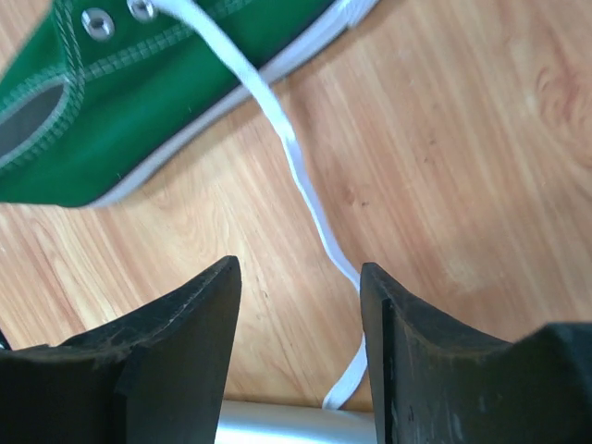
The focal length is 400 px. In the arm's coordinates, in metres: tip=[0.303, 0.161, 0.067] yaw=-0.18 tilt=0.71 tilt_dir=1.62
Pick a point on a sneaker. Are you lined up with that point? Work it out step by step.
Sneaker: at (129, 67)
Going straight down, the gripper lands at: (324, 236)
Gap right in the image ≈ -0.069 m
Gap up in the image ≈ 0.077 m
Image right, in the arm's axes = (cos(yaw), sin(yaw)) = (cos(-0.18), sin(-0.18)) = (0.984, -0.179)
Image up, in the arm's axes = (-sin(yaw), cos(yaw)) = (0.179, 0.984)
Move = gap right × image right + gap up × image up = -0.069 × (0.984, -0.179) + 0.077 × (0.179, 0.984) = (-0.054, 0.088) m
Goal = tip + move = (0.303, 0.161) + (-0.054, 0.088) = (0.249, 0.249) m
Distance to move = √((-0.054)² + 0.088²) = 0.103 m
Lined up (within 0.02 m)? 0.103 ≥ 0.02, so no
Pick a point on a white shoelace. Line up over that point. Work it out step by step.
White shoelace: at (243, 69)
Going straight down, the gripper lands at: (324, 236)
Gap right in the image ≈ -0.025 m
Gap up in the image ≈ 0.075 m
Image right, in the arm's axes = (cos(yaw), sin(yaw)) = (cos(-0.18), sin(-0.18)) = (0.984, -0.179)
Image up, in the arm's axes = (-sin(yaw), cos(yaw)) = (0.179, 0.984)
Move = gap right × image right + gap up × image up = -0.025 × (0.984, -0.179) + 0.075 × (0.179, 0.984) = (-0.011, 0.078) m
Goal = tip + move = (0.303, 0.161) + (-0.011, 0.078) = (0.292, 0.239) m
Distance to move = √((-0.011)² + 0.078²) = 0.079 m
Lined up already (within 0.02 m)? 0.079 ≥ 0.02, so no
